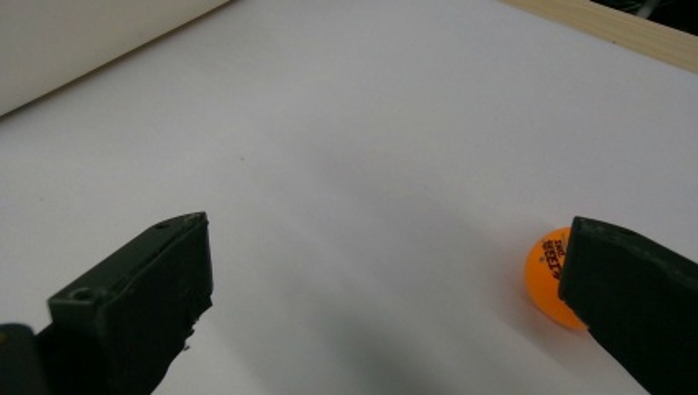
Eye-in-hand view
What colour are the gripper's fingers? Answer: Black or very dark
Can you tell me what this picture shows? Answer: A ball with dark printing rests on a pale flat surface, partly hidden behind one of two dark gripper fingers.
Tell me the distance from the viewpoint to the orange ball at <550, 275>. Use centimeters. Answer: 13.3
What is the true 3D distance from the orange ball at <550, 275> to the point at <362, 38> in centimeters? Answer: 20.4
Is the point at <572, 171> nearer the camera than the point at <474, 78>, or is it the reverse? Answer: point at <572, 171>
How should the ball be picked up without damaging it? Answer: Squeeze it gently, because a light ball like this can dent or roll away.
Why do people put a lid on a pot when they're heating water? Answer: A lid keeps the heat in, so the water boils sooner.
